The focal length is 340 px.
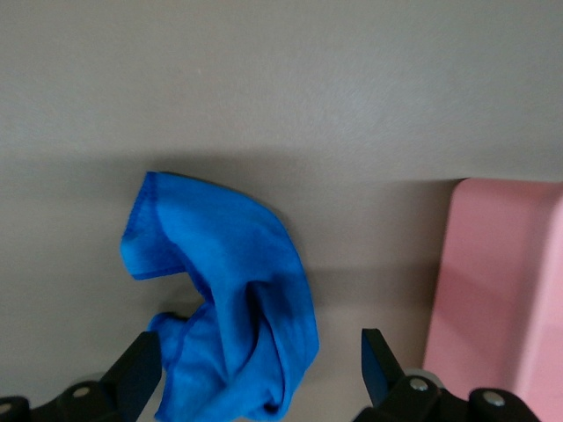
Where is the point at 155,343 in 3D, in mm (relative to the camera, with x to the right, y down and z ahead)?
(-54, 55, 143)

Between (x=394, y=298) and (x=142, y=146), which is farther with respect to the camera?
(x=394, y=298)

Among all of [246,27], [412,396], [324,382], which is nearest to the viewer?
[412,396]

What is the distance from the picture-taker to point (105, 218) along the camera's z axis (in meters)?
0.230

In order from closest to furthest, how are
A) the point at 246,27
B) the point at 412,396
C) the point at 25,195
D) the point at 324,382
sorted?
1. the point at 412,396
2. the point at 246,27
3. the point at 25,195
4. the point at 324,382

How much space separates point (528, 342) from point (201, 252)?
173 mm

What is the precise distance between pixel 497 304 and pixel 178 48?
0.739 feet

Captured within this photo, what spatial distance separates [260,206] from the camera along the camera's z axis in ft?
0.738

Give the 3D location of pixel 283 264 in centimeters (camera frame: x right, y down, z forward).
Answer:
(0.0, 3.4, 22.6)

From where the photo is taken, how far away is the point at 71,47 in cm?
20.7

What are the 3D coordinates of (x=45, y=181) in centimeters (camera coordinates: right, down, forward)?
(-15.8, -2.1, 22.4)

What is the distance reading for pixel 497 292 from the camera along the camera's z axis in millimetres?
162

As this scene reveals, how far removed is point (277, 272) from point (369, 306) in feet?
0.243

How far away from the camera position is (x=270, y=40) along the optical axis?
8.13 inches

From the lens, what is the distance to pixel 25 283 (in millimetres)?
239

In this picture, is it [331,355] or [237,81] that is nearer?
[237,81]

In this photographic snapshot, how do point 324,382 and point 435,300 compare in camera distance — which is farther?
point 324,382

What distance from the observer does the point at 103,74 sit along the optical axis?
210 mm

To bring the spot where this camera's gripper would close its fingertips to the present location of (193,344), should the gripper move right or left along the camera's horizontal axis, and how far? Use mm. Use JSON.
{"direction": "left", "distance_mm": 51}

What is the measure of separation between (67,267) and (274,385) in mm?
163

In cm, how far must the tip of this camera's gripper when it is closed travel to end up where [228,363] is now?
6.6

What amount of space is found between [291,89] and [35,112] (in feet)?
0.536

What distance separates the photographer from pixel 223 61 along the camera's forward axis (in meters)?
0.209

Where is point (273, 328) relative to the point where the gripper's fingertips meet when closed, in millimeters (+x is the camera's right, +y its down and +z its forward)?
(4, 13, 49)

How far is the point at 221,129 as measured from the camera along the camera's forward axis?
0.714ft

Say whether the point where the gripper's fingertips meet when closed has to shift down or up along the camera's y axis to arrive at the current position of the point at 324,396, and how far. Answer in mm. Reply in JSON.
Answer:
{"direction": "down", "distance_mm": 82}

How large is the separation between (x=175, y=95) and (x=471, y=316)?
0.713 ft
